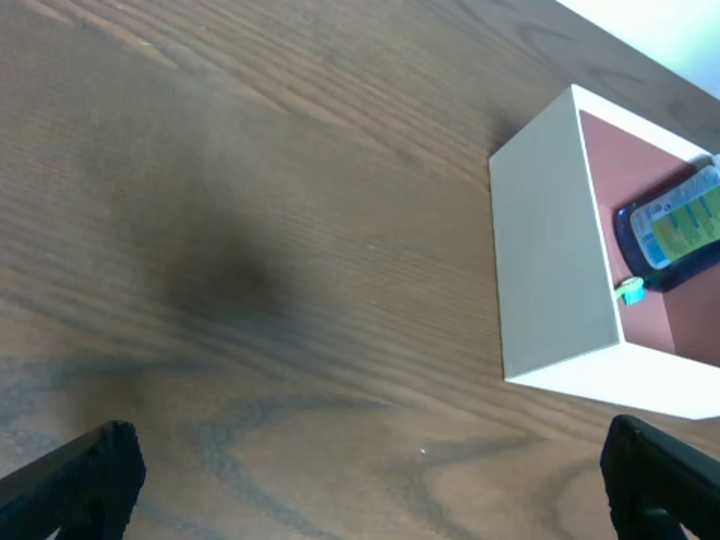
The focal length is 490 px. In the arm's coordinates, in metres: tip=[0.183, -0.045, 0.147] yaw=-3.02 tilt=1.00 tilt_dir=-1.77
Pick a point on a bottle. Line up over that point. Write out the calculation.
Bottle: pixel (719, 216)
Going straight down, the gripper lands at: (205, 482)
Offset right in the picture ≈ 0.325 m
Offset up in the picture ≈ 0.185 m
Picture right, in the arm's axes = (cos(yaw), sin(yaw)) = (cos(-3.02), sin(-3.02)) = (-0.993, -0.121)
Picture up, in the arm's axes = (-sin(yaw), cos(yaw)) = (0.121, -0.993)
Move = offset right × picture right + offset up × picture up = 0.325 × (-0.993, -0.121) + 0.185 × (0.121, -0.993) = (-0.300, -0.223) m
Goal = tip + move = (0.183, -0.045) + (-0.300, -0.223) = (-0.117, -0.268) m
Length of the move = √((-0.300)² + (-0.223)²) = 0.374 m
Lined up already (within 0.02 m)? 0.374 ≥ 0.02, so no
